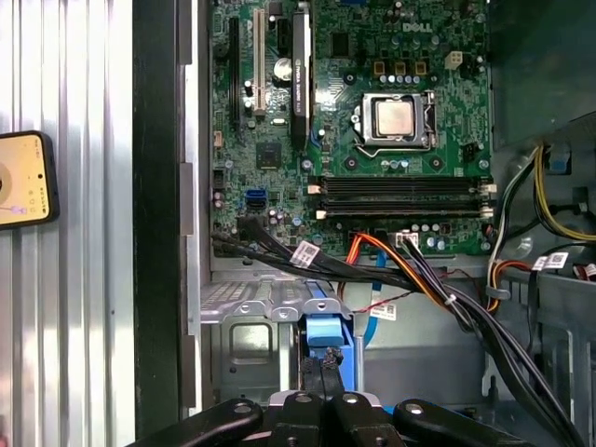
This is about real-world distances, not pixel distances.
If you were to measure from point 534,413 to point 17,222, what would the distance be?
0.406m

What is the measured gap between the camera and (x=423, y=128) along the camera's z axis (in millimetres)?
318

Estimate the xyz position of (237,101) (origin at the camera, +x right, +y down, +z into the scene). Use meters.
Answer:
(-0.050, -0.107, 0.310)

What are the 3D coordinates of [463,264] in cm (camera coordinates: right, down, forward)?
(15.0, 3.2, 33.1)

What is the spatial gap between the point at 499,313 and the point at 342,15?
0.288 m

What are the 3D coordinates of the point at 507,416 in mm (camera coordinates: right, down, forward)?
(179, 160, 310)

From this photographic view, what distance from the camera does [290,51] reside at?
0.313 m

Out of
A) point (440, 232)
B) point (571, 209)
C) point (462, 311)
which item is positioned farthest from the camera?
point (571, 209)

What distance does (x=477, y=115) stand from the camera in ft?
1.065

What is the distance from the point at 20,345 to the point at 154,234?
26.6cm

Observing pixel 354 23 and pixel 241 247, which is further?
pixel 354 23

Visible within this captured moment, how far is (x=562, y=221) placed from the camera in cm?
33.5

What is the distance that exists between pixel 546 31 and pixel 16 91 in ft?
1.426

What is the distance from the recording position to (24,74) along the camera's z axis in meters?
0.323

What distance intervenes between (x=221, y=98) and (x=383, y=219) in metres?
0.173

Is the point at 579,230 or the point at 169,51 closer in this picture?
the point at 169,51

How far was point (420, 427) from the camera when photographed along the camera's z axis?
10.5 centimetres

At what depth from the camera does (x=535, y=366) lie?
0.773ft

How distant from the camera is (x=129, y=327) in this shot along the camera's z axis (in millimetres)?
326

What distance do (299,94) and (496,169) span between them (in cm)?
20.5

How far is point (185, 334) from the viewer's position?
160 mm

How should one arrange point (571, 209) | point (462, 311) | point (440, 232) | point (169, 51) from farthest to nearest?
1. point (571, 209)
2. point (440, 232)
3. point (462, 311)
4. point (169, 51)
